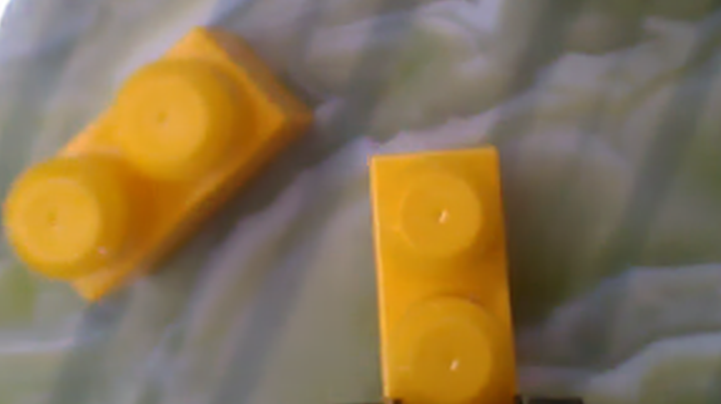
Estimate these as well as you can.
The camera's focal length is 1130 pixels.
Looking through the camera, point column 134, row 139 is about 9.8 inches away.
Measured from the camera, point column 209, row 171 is 10.4 inches away.
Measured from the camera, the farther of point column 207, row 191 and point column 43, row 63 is point column 43, row 63.
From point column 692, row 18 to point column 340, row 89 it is 3.7 inches.
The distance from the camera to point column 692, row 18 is 11.3 inches.
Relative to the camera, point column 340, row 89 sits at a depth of 11.8 inches.
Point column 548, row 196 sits 11.6 inches from the camera.
